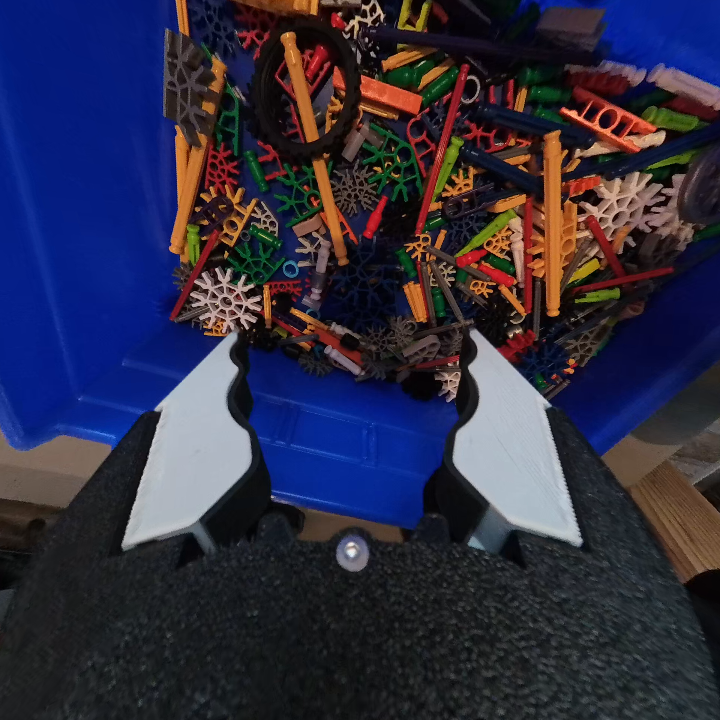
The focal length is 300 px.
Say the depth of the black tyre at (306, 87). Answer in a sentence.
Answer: The black tyre at (306, 87) has a depth from the camera of 0.119 m.
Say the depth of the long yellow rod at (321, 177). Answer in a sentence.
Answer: The long yellow rod at (321, 177) has a depth from the camera of 0.135 m.
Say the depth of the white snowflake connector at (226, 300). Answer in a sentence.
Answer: The white snowflake connector at (226, 300) has a depth from the camera of 0.178 m.
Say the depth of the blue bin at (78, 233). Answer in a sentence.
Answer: The blue bin at (78, 233) has a depth from the camera of 0.110 m.
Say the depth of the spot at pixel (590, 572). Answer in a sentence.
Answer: The spot at pixel (590, 572) has a depth from the camera of 0.052 m.
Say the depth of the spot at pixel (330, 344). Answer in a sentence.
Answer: The spot at pixel (330, 344) has a depth from the camera of 0.186 m.
